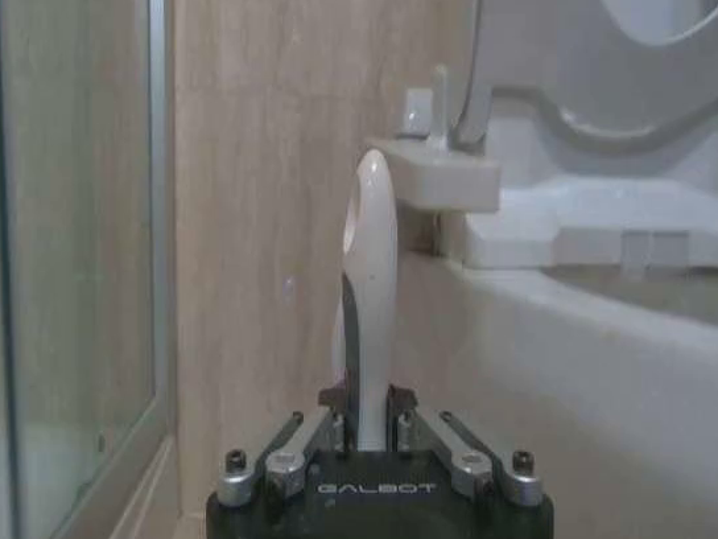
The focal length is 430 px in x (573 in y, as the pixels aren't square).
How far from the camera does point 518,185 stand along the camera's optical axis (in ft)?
1.444

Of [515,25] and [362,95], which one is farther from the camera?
[362,95]

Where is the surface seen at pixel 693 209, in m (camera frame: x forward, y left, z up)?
(0.455, -0.351, 0.047)

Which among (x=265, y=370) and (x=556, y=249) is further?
(x=265, y=370)

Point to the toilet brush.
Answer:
(368,296)

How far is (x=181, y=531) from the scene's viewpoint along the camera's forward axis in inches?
27.90

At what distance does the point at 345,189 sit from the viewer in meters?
0.752

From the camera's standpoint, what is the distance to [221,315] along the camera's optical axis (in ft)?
2.357

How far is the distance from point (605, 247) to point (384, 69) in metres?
0.465

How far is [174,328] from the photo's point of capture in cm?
70.7

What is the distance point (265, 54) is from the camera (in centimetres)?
72.7

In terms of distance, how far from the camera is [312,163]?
2.424ft

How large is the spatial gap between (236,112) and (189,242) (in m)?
0.182

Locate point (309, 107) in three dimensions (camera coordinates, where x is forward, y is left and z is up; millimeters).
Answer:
(738, 87, 209)

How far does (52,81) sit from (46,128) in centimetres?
4.2

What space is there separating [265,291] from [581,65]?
51.6 centimetres

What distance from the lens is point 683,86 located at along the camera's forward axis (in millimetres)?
456
